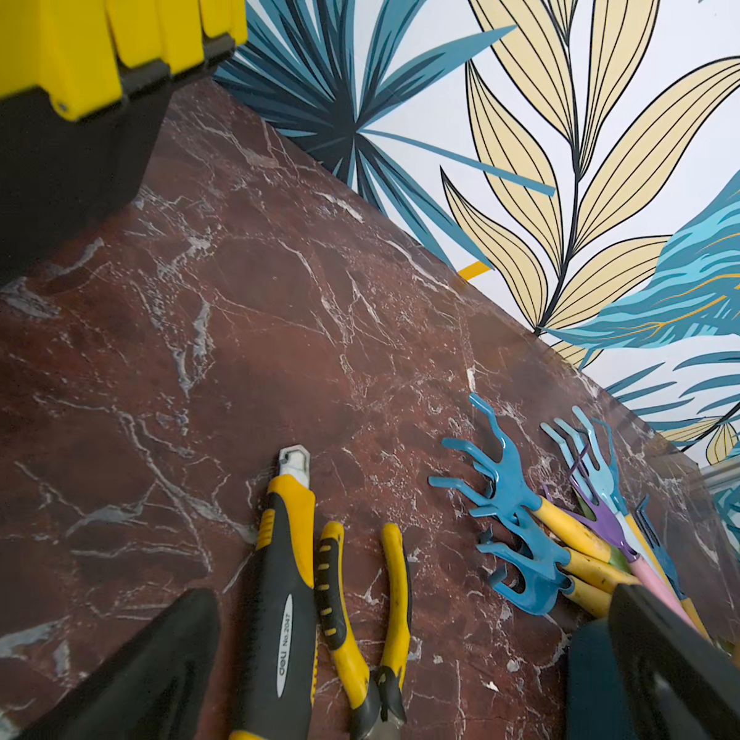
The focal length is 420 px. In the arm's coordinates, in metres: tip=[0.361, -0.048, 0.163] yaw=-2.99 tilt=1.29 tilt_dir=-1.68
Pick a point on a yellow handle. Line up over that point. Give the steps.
Yellow handle: pixel (396, 653)
Where the gripper would land: (187, 678)
Offset right in the image ≈ 0.101 m
Offset up in the image ≈ 0.016 m
Image right, in the arm's axes = (cos(yaw), sin(yaw)) = (cos(-2.99), sin(-2.99)) = (-0.989, -0.151)
Image up, in the arm's axes = (-sin(yaw), cos(yaw)) = (0.151, -0.989)
Move = offset right × image right + offset up × image up = 0.101 × (-0.989, -0.151) + 0.016 × (0.151, -0.989) = (-0.097, -0.031) m
New position = tip + move = (0.361, -0.048) + (-0.097, -0.031) = (0.264, -0.079) m
Distance to move = √((-0.097)² + (-0.031)²) = 0.102 m
Lined up already (within 0.02 m)? 0.102 ≥ 0.02, so no
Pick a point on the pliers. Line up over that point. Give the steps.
Pliers: pixel (371, 687)
Where the gripper would land: (187, 678)
Offset right in the image ≈ 0.085 m
Offset up in the image ≈ 0.001 m
Image right, in the arm's axes = (cos(yaw), sin(yaw)) = (cos(-2.99), sin(-2.99)) = (-0.989, -0.151)
Image up, in the arm's axes = (-sin(yaw), cos(yaw)) = (0.151, -0.989)
Move = offset right × image right + offset up × image up = 0.085 × (-0.989, -0.151) + 0.001 × (0.151, -0.989) = (-0.084, -0.014) m
New position = tip + move = (0.361, -0.048) + (-0.084, -0.014) = (0.277, -0.062) m
Distance to move = √((-0.084)² + (-0.014)²) = 0.085 m
Lined up already (within 0.02 m)? 0.085 ≥ 0.02, so no
